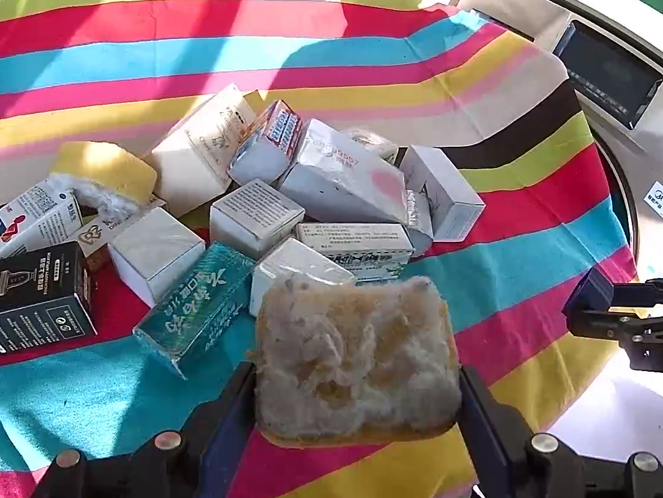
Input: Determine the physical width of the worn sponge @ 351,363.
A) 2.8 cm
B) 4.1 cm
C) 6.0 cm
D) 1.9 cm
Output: C
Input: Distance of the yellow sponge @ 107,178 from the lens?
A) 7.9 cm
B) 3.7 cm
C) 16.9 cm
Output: C
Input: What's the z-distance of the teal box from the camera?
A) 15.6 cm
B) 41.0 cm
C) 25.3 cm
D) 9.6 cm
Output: A
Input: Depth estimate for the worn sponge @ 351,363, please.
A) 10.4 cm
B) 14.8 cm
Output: A
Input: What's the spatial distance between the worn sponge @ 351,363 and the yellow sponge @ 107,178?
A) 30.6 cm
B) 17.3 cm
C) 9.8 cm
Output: B
